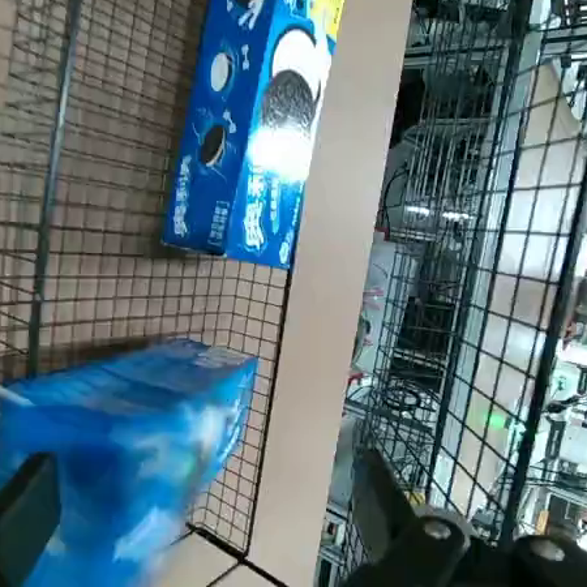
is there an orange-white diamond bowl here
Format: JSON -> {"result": false}
